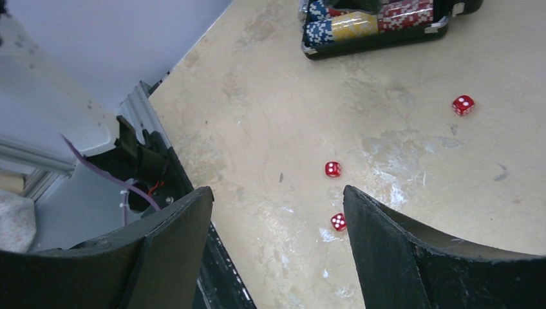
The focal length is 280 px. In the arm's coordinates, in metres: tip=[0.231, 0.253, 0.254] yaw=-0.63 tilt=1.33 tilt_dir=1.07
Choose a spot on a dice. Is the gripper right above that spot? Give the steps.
Dice: at (332, 168)
Where the gripper would land: (370, 261)
Gap right in the image ≈ -0.027 m
Gap up in the image ≈ 0.117 m
Image right, in the arm's axes = (cos(yaw), sin(yaw)) = (cos(-0.63), sin(-0.63)) = (0.808, -0.589)
Image up, in the arm's axes = (-sin(yaw), cos(yaw)) = (0.589, 0.808)
Move = gap right × image right + gap up × image up = -0.027 × (0.808, -0.589) + 0.117 × (0.589, 0.808) = (0.047, 0.110) m
Goal = tip + move = (0.231, 0.253) + (0.047, 0.110) = (0.278, 0.363) m
Length of the move = √(0.047² + 0.110²) = 0.120 m
Lined up (within 0.02 m)? 0.120 ≥ 0.02, so no
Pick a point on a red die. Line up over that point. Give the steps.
Red die: at (463, 105)
Where the gripper would land: (370, 261)
Gap right in the image ≈ 0.138 m
Gap up in the image ≈ 0.159 m
Image right, in the arm's axes = (cos(yaw), sin(yaw)) = (cos(-0.63), sin(-0.63)) = (0.808, -0.589)
Image up, in the arm's axes = (-sin(yaw), cos(yaw)) = (0.589, 0.808)
Move = gap right × image right + gap up × image up = 0.138 × (0.808, -0.589) + 0.159 × (0.589, 0.808) = (0.205, 0.047) m
Goal = tip + move = (0.231, 0.253) + (0.205, 0.047) = (0.436, 0.300) m
Length of the move = √(0.205² + 0.047²) = 0.210 m
Already lined up (within 0.02 m)? 0.210 ≥ 0.02, so no
